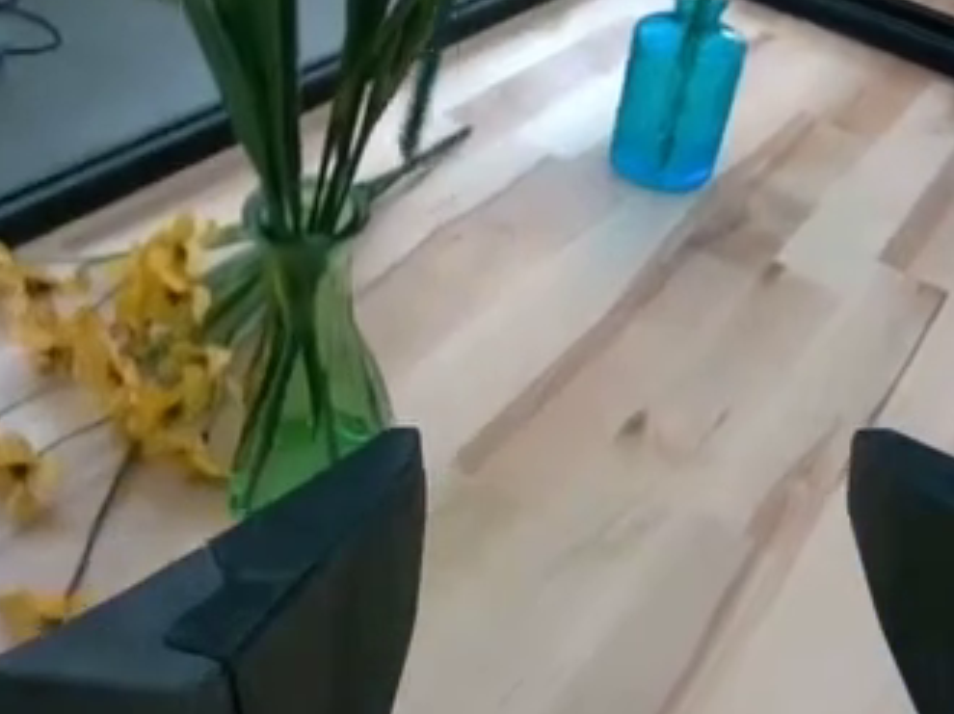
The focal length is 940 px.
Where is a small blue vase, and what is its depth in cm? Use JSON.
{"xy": [686, 59], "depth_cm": 50.5}
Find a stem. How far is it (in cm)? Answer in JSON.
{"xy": [102, 513], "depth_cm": 33.1}
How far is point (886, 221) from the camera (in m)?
0.55
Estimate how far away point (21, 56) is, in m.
2.15
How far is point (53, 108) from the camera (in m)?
2.02
